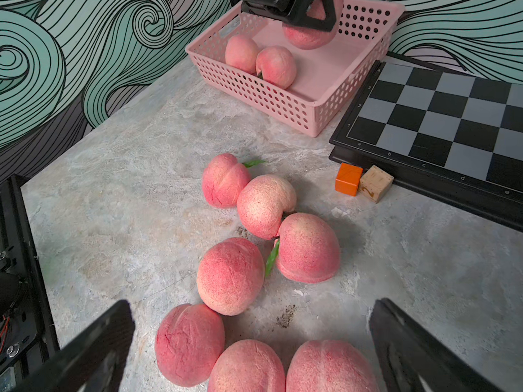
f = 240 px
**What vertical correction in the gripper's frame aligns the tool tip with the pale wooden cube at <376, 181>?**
61 mm down

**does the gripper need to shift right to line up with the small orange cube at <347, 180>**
Yes

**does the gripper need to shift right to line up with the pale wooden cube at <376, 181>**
Yes

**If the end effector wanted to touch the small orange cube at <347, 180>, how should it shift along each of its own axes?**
132 mm right, 64 mm down, 227 mm forward

